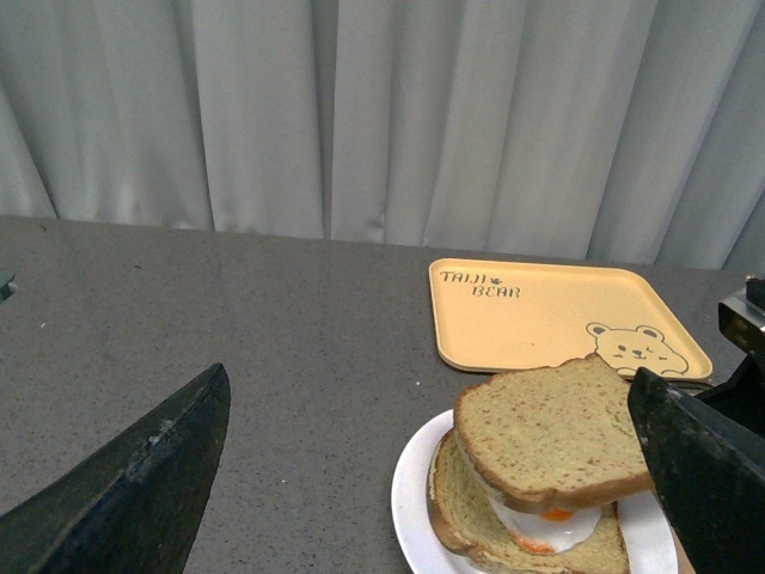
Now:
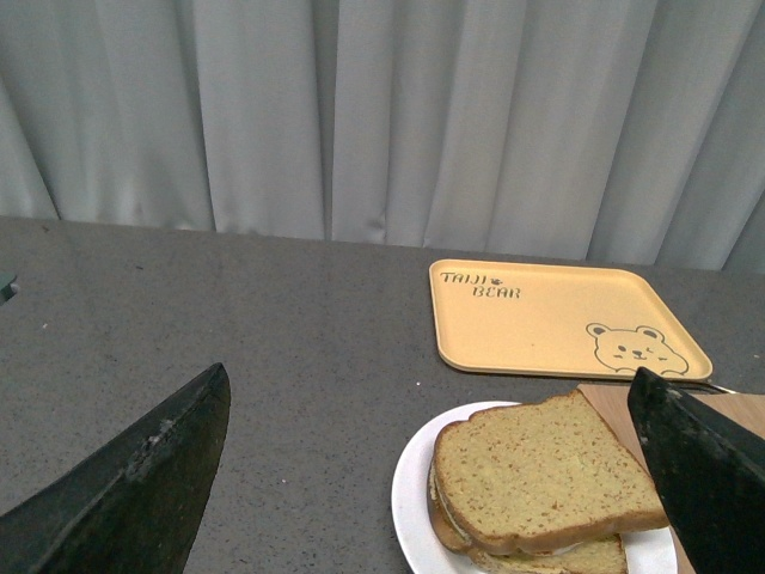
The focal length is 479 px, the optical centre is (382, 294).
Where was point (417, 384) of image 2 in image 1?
[417, 384]
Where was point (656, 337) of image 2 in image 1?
[656, 337]
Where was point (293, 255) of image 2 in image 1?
[292, 254]
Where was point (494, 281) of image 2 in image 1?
[493, 280]
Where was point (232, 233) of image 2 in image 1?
[231, 232]
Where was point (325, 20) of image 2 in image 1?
[325, 19]
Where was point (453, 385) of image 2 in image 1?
[453, 385]
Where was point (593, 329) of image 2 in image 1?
[593, 328]
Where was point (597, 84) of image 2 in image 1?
[597, 83]
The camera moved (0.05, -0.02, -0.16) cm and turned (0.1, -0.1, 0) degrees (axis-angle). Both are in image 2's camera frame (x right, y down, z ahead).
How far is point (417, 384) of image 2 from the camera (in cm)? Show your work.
Match in image 1: (417, 384)
Lens distortion: small
Corrected for the turn = (417, 384) rotated by (-0.1, 0.1, 0) degrees = (418, 385)
Shift in x = 418 - 417 = 1 px, too small to triangulate
Depth by eye ≈ 49.5 cm
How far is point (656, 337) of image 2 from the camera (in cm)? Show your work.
Match in image 1: (656, 337)
Lens distortion: small
Corrected for the turn = (656, 337) rotated by (-0.1, 0.1, 0) degrees = (657, 338)
Shift in x = 657 - 656 = 1 px, too small to triangulate
Depth by eye ≈ 58.7 cm
